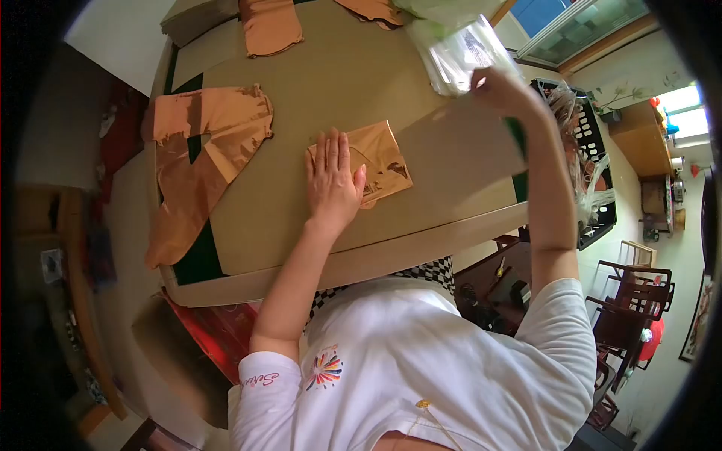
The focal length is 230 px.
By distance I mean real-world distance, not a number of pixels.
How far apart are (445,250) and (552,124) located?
0.332 m

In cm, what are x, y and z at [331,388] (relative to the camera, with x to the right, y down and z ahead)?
(-4.1, 18.9, 21.3)

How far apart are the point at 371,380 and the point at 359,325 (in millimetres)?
106

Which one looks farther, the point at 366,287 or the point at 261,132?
the point at 366,287

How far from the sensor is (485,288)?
2.495ft

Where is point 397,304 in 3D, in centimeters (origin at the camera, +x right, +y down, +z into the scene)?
(5.1, 13.6, 36.9)

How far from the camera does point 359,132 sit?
36.7cm

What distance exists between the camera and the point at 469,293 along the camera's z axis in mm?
742

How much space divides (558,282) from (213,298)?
0.546m

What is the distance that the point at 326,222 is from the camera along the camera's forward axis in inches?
12.78

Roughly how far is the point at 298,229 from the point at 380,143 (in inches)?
7.62

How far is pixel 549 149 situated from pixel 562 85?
39.9 centimetres

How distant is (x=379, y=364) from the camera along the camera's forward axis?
0.249 meters

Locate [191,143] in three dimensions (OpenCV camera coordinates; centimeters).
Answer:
(-34.8, -15.9, 34.0)

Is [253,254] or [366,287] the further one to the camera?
[366,287]

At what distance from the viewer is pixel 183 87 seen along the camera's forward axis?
331 millimetres

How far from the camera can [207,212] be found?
35.0 centimetres

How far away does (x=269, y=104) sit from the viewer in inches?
13.85

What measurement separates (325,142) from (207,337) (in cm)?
50.1

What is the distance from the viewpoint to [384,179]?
38.0cm
